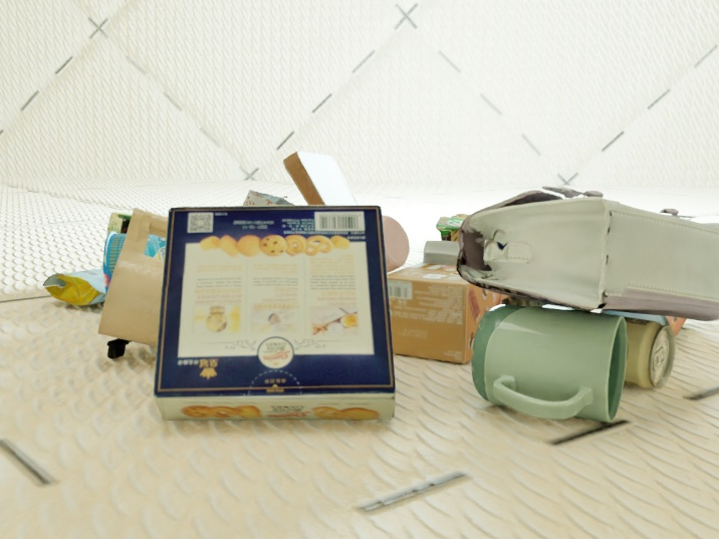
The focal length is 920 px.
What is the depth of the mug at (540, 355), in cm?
71.2
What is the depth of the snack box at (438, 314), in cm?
90.9
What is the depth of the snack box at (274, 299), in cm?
73.6
